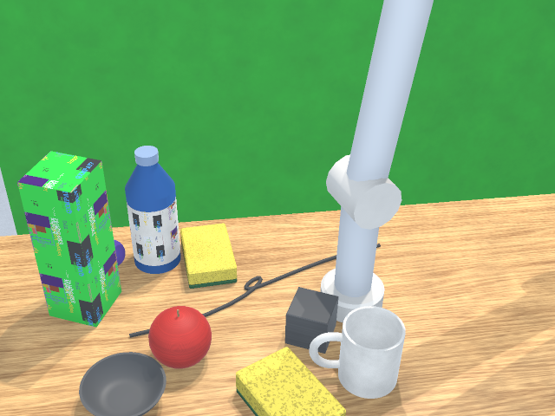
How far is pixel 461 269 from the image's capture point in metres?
1.002

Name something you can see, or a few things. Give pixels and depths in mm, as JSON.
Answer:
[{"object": "box", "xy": [72, 236], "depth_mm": 811}, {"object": "cube", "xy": [310, 318], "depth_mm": 843}, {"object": "bowl", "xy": [122, 385], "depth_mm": 817}, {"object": "mug", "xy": [362, 362], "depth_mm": 781}]

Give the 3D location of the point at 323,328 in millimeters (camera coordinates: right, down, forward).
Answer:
(56, 144, 841)

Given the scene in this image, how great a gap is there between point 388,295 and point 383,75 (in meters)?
0.344

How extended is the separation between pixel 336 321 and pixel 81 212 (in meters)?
0.352

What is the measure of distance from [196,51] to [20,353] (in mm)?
641

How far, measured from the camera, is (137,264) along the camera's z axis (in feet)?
3.236

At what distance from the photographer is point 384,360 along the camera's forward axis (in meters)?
0.776

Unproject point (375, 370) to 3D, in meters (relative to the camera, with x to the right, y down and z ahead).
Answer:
(0.109, 0.182, 0.785)

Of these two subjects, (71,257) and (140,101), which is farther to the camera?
(140,101)

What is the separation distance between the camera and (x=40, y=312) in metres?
0.916

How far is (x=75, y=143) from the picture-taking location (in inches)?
52.78

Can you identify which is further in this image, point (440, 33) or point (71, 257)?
point (440, 33)

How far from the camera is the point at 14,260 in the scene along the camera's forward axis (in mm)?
999

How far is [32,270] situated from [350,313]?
18.20 inches

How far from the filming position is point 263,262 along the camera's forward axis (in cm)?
100.6

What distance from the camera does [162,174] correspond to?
0.916m

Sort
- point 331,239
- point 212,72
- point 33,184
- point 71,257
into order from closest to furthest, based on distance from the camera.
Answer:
point 33,184, point 71,257, point 331,239, point 212,72
